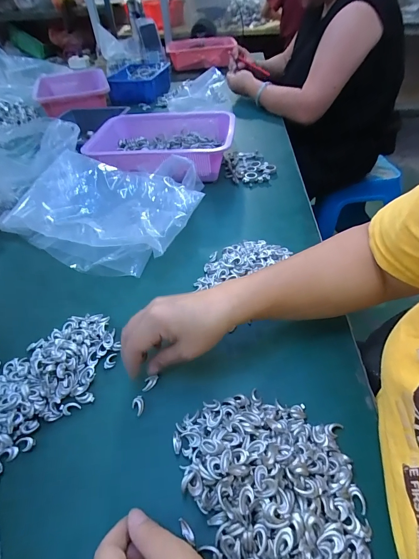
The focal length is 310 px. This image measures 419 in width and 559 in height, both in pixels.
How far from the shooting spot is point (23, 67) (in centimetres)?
108.1

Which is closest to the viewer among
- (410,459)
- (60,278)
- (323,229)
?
(410,459)

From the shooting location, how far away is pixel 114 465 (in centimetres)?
28.9

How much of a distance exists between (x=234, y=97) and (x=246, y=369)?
0.93 m

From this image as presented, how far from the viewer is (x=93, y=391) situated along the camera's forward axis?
0.34 m

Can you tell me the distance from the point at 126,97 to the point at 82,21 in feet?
5.57

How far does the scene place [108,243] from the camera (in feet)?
1.51

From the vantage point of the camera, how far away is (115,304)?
1.375 ft

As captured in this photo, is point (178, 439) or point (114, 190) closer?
point (178, 439)

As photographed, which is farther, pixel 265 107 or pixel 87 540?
pixel 265 107

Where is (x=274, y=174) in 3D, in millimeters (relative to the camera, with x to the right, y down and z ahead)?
(136, -219, 636)

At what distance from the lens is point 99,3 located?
2081 mm

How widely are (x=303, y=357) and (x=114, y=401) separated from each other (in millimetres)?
213

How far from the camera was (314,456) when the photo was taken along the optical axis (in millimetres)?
264

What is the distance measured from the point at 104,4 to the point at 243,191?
2.47m

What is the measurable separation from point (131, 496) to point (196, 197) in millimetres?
414

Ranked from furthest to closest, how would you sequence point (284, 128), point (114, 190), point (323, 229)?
1. point (323, 229)
2. point (284, 128)
3. point (114, 190)

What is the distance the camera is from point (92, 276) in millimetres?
470

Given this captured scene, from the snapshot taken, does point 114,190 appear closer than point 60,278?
No

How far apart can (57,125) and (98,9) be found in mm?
2188

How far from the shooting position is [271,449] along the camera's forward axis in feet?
0.83

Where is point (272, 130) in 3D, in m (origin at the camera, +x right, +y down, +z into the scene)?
(0.165, -0.391, 0.801)

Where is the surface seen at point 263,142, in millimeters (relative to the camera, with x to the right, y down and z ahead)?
(134, -340, 760)
